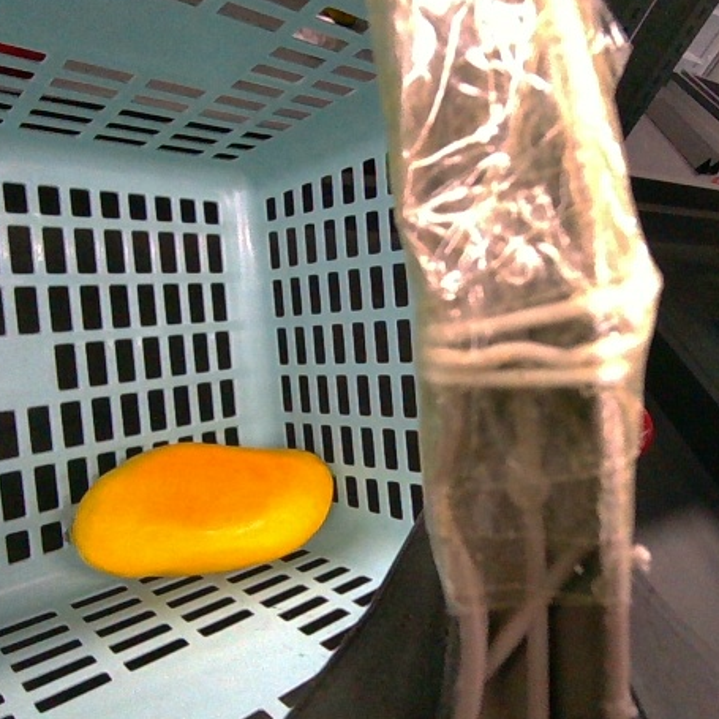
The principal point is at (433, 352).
> Report the vector from the camera to the yellow mango as three numbers in cm, with axes x right, y down, z forward.
(-11.2, 7.2, 28.6)
